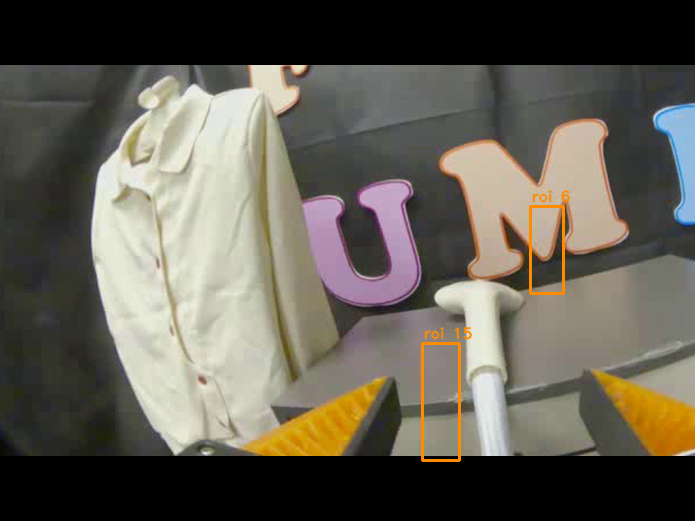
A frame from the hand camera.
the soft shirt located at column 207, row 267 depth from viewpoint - 436 mm
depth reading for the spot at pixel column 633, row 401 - 87 mm
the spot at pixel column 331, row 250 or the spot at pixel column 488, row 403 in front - the spot at pixel column 488, row 403
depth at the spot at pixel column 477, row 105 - 692 mm
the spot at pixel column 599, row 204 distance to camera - 633 mm
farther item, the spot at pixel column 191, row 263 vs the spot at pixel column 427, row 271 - the spot at pixel column 427, row 271
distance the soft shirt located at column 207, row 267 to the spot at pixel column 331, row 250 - 481 mm
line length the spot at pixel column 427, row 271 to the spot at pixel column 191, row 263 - 529 mm
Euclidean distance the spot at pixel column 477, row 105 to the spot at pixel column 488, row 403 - 694 mm
